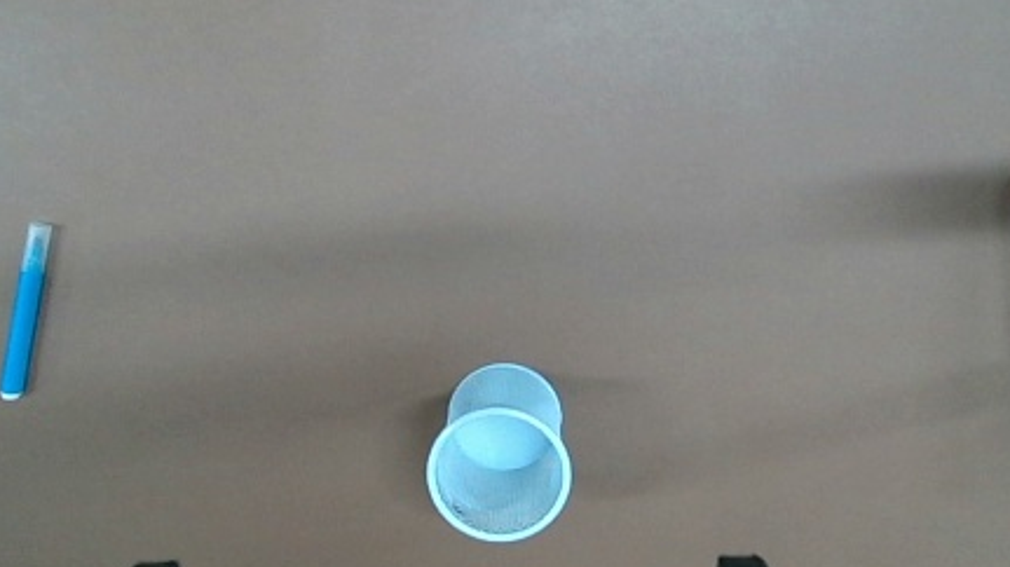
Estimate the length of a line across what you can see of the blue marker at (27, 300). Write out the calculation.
True span ≈ 13.1 cm
Endpoints: (11, 398), (41, 223)
Span in pixels = √((41 - 11)² + (398 - 223)²) = 178 px
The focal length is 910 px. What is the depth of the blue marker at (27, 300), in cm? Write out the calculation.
Distance = focal length × true span / span in pixels = 910 × 13.1 / 178 = 67.0 cm
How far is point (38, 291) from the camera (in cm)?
64.5
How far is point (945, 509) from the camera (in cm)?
66.6
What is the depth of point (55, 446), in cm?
67.1
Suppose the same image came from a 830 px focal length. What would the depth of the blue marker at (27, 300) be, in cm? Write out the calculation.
Distance = focal length × true span / span in pixels = 830 × 13.1 / 178 = 61.1 cm
